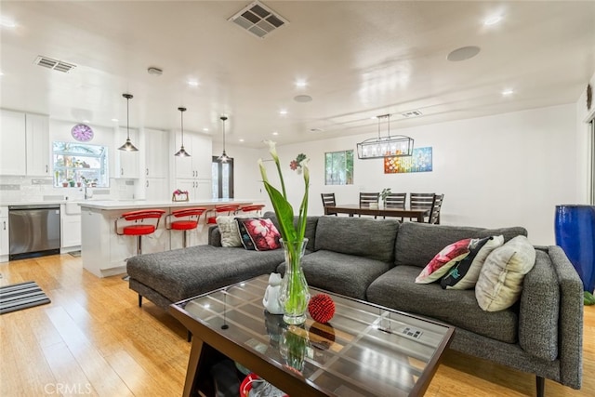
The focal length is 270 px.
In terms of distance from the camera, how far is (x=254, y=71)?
3.18 metres

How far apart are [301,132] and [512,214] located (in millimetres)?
4642

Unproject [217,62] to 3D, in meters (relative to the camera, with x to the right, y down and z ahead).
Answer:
(-0.87, -1.48, 2.97)

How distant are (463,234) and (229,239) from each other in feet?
7.74

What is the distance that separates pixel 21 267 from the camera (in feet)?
13.4

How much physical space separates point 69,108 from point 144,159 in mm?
1676

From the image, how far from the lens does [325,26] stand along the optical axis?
2.30 meters

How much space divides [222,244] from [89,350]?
145cm

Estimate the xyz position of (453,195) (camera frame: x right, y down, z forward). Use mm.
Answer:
(3219, -58, 5637)

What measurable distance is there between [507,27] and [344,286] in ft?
8.47

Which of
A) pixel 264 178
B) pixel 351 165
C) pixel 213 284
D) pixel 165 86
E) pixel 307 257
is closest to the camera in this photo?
pixel 264 178

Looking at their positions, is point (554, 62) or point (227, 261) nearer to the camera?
point (227, 261)

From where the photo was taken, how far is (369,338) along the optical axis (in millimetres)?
1246

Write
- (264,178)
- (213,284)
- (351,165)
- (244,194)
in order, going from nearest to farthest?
(264,178) → (213,284) → (351,165) → (244,194)

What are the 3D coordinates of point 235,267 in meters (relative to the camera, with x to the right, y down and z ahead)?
(-0.55, 0.62, 2.45)

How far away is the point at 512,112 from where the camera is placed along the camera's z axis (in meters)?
4.94

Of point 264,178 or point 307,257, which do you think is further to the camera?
point 307,257

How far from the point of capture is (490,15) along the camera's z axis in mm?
2154

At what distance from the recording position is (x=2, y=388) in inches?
63.8

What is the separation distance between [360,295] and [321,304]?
91cm

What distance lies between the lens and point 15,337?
85.3 inches

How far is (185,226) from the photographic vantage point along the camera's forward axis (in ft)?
13.5
